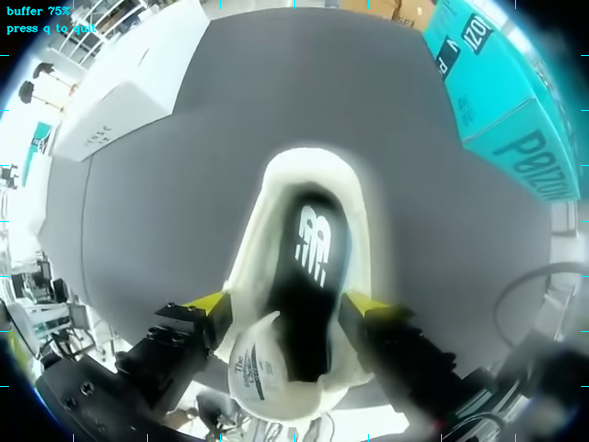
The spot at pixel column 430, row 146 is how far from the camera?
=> 17.8 cm
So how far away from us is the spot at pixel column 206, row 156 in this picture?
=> 20.7 cm
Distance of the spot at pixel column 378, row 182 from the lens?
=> 18.5 cm
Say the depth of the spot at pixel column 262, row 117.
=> 20.1 cm
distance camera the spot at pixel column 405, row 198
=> 18.1 cm
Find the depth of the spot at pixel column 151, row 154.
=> 21.9 cm
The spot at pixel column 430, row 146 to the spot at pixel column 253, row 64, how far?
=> 26.0 cm
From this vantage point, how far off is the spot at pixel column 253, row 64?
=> 20.6 cm
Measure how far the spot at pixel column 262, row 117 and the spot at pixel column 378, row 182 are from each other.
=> 14.8 cm
